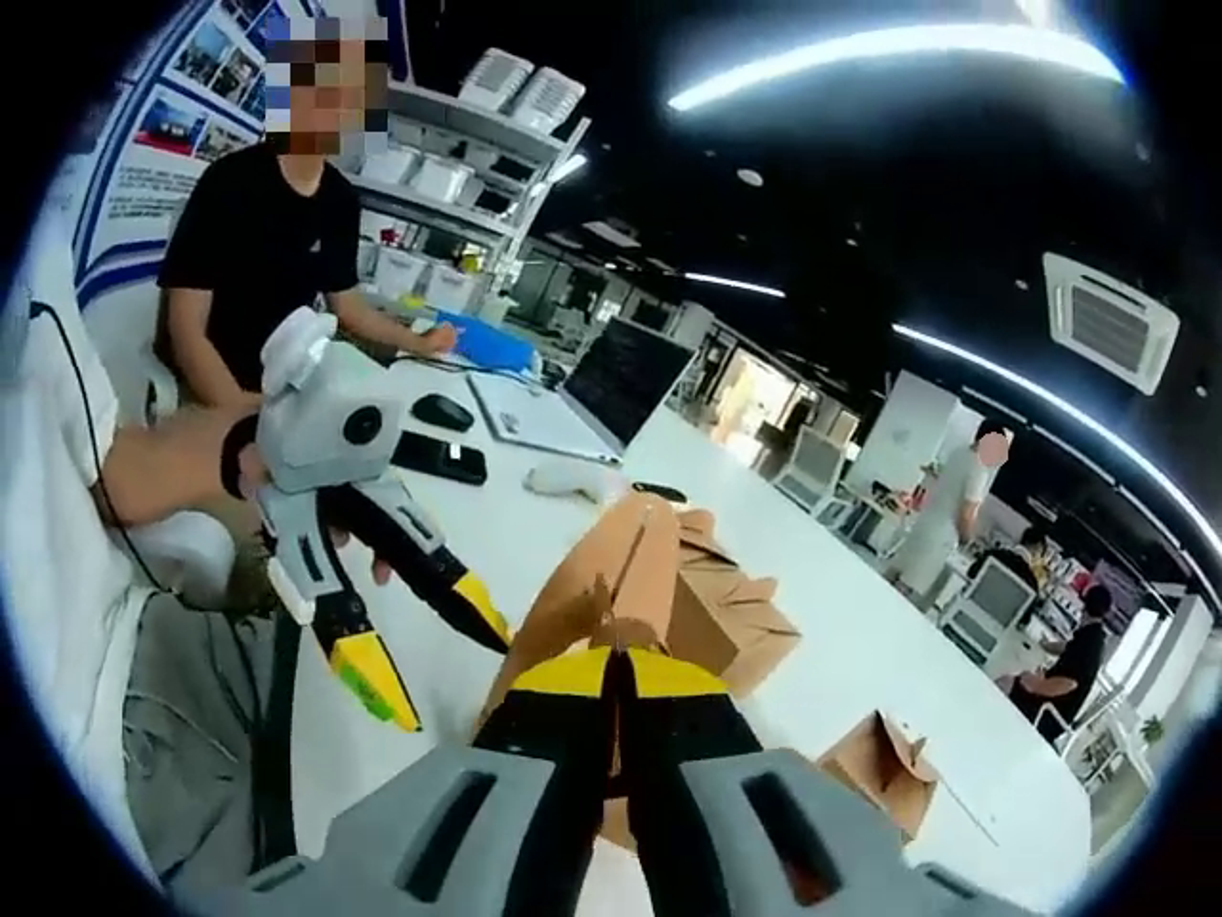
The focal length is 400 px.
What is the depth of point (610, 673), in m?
0.10
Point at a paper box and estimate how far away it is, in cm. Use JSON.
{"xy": [863, 765], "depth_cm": 16.7}
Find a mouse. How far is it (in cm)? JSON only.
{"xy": [434, 409], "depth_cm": 55.6}
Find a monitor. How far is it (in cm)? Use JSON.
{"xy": [631, 367], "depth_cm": 82.3}
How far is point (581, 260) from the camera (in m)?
5.37
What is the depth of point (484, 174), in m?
2.56
